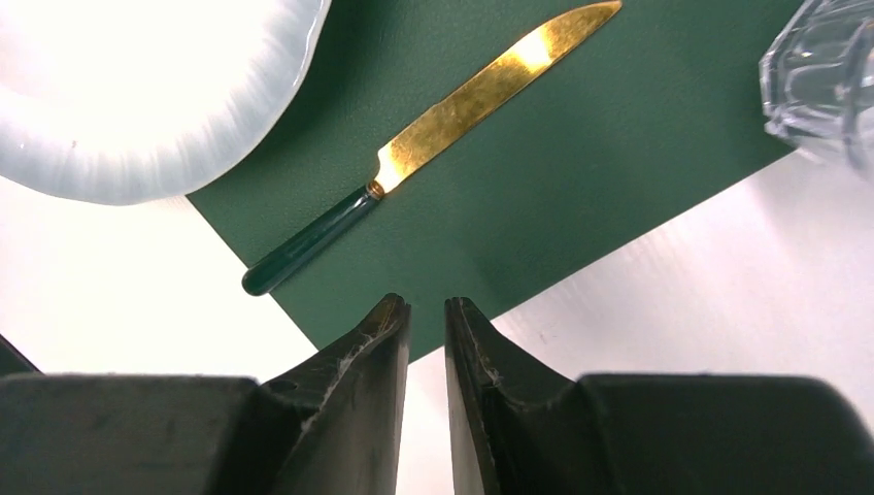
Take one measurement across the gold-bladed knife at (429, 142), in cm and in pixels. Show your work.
Physical size ≈ 1.7 cm
Opposite edges: (413, 121), (439, 154)
Size in pixels = sqrt((439 - 413)^2 + (154 - 121)^2) = 42 px
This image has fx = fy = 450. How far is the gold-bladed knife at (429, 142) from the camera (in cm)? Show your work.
Distance from the camera = focal length * physical size / size in pixels = 450 * 1.7 / 42 = 18.2 cm
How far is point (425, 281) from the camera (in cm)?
20.9
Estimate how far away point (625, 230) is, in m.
0.187
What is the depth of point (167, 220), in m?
0.217
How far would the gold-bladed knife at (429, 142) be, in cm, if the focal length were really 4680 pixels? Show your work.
Distance from the camera = focal length * physical size / size in pixels = 4680 * 1.7 / 42 = 189.4 cm
